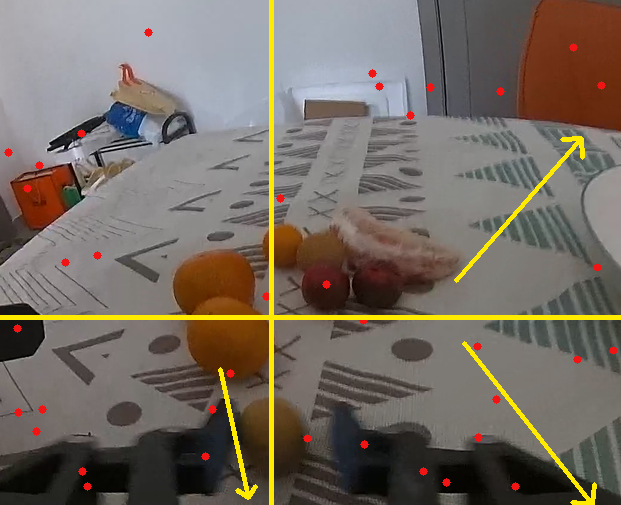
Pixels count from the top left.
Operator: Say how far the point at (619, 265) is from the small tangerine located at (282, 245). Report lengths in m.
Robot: Best guess: 0.178 m.
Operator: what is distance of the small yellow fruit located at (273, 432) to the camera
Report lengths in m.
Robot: Depth: 0.119 m.
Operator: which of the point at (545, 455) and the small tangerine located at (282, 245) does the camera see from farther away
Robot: The small tangerine located at (282, 245) is farther.
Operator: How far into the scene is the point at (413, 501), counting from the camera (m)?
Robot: I'd estimate 0.063 m.
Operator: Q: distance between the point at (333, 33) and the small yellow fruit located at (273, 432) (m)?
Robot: I'd say 1.676 m.
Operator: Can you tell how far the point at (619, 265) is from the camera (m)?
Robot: The depth is 0.161 m.
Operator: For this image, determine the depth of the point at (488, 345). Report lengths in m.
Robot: Depth: 0.187 m.
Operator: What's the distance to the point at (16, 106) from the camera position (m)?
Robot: 2.052 m from the camera.
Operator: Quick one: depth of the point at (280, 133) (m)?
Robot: Estimated at 0.491 m.
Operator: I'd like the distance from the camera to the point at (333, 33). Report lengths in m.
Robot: Close to 1.541 m.
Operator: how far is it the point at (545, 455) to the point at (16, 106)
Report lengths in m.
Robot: 2.760 m
